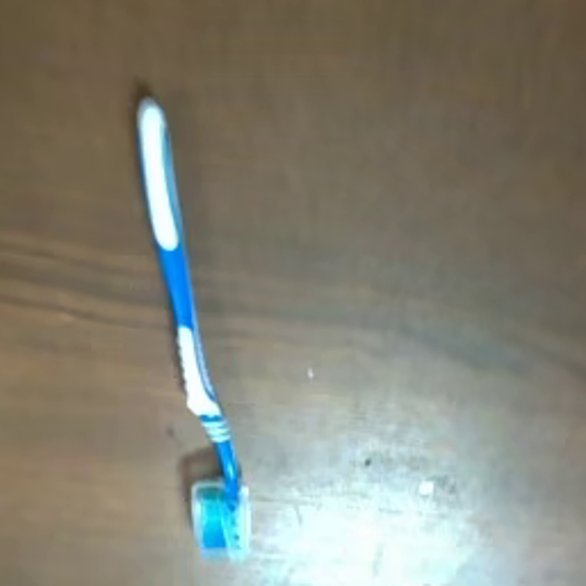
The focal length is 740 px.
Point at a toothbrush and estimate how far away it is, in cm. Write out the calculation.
Pixel: (217, 495)
Opposite edges: (162, 112), (226, 555)
Size in pixels = √((226 - 162)² + (555 - 112)²) = 448 px
Real size ≈ 18.4 cm
Distance = focal length · real size / size in pixels = 740 · 18.4 / 448 = 30.4 cm
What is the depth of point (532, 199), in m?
0.28
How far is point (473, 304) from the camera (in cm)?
29.2
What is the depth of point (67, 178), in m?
0.26
